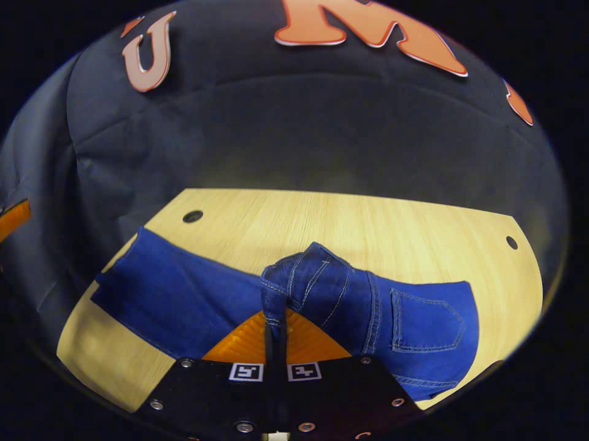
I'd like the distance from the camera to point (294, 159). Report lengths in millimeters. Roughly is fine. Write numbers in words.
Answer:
four hundred twenty-three millimetres
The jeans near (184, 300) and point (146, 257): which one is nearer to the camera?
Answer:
the jeans near (184, 300)
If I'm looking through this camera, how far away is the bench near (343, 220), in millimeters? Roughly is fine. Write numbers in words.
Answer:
three hundred eighty-two millimetres
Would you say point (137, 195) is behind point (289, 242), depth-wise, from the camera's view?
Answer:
yes
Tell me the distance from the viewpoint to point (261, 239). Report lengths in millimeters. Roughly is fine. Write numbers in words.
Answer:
three hundred fifty millimetres
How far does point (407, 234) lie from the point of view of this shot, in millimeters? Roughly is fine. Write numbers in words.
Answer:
three hundred thirty-four millimetres
